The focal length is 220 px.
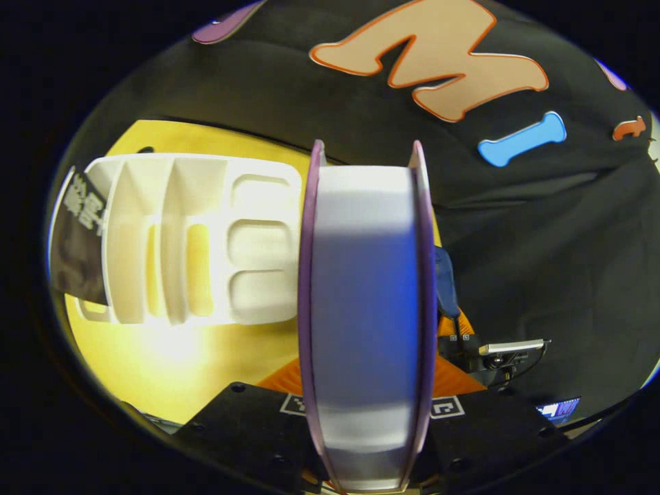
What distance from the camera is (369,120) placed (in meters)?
0.372

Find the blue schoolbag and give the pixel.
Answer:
[445,282]

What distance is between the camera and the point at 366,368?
2.78 inches

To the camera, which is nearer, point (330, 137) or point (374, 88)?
point (374, 88)

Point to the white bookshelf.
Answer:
(207, 240)

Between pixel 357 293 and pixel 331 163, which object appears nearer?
pixel 357 293

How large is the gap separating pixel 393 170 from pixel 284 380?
125 mm

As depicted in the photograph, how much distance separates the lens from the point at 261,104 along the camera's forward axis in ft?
1.086

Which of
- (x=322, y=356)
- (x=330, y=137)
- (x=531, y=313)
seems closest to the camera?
(x=322, y=356)

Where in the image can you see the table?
[203, 361]

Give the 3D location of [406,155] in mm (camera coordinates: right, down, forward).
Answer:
(181, -265, 484)

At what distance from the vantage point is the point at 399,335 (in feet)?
0.235

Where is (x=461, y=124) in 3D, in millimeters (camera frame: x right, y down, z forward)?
(252, -296, 324)

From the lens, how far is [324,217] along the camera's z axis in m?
0.087

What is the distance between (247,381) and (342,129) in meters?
0.612

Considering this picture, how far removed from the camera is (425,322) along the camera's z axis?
70 mm

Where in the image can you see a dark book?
(78, 247)

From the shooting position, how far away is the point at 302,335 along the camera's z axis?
73mm

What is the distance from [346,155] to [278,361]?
21.84 inches

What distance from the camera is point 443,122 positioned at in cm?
33.4

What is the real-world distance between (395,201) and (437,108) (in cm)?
38.3
